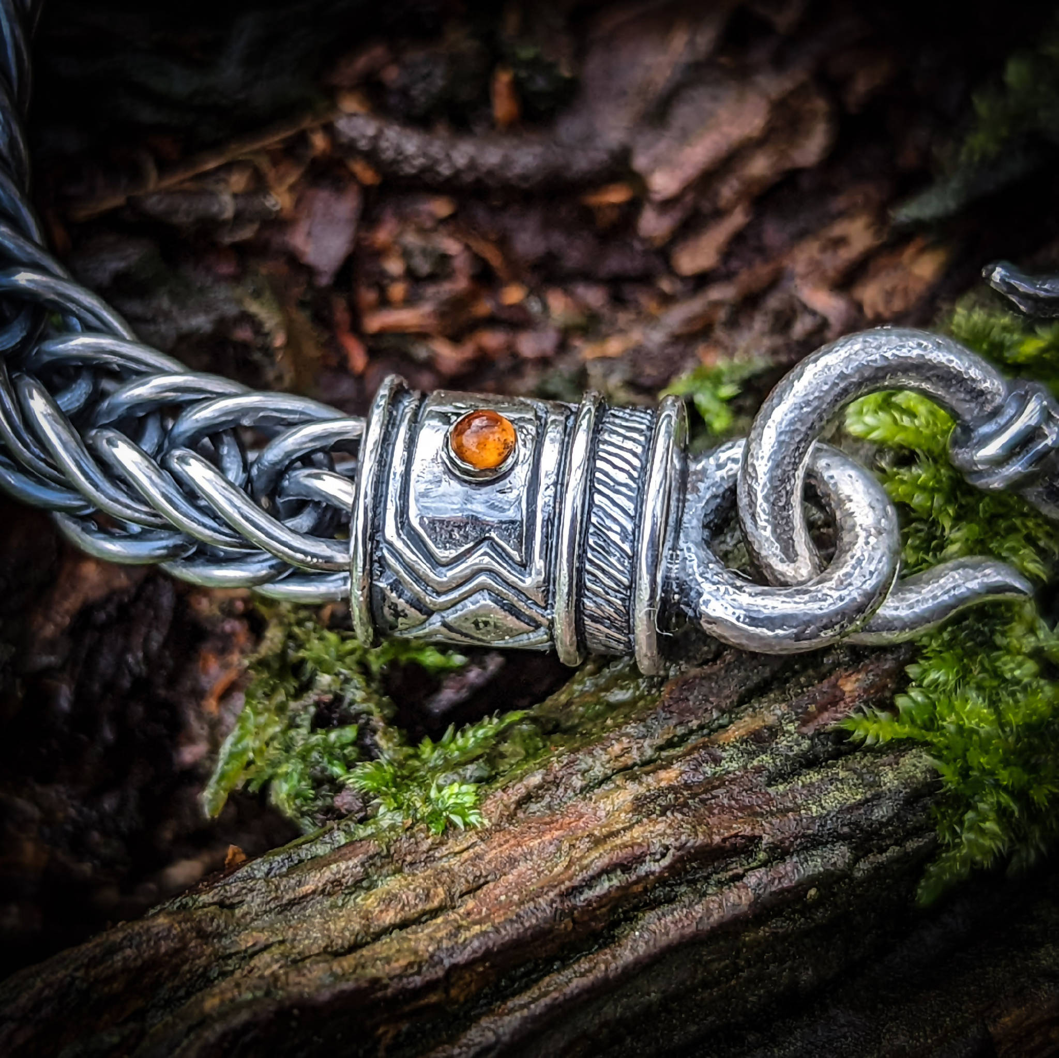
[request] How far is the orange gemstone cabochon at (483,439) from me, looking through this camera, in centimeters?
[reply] about 5.8 centimeters
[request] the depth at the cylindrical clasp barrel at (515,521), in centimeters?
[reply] about 5.9 centimeters
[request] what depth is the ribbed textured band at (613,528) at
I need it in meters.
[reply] about 0.058 meters
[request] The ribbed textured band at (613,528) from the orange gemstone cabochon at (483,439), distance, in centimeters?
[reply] about 0.7 centimeters
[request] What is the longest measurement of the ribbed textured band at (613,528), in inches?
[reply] about 0.4 inches
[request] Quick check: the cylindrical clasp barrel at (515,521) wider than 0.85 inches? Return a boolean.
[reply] false
